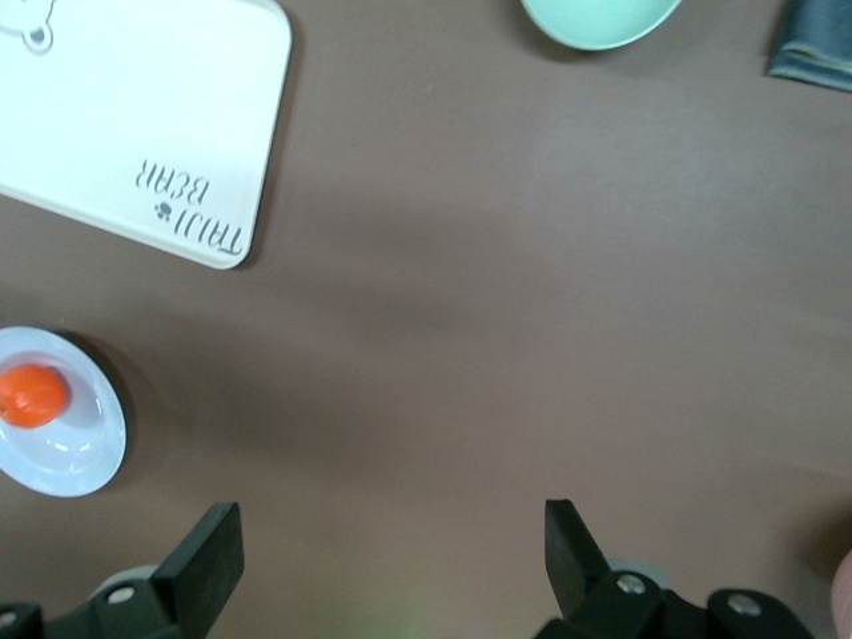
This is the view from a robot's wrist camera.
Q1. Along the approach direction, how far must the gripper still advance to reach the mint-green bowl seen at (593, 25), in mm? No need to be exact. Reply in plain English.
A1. The remaining forward travel before the fingers are even with the mint-green bowl seen at (593, 25) is 297 millimeters.

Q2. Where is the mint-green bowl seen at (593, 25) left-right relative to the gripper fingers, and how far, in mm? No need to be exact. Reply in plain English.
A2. To line the gripper up with the mint-green bowl seen at (593, 25), it needs to move 151 millimeters right.

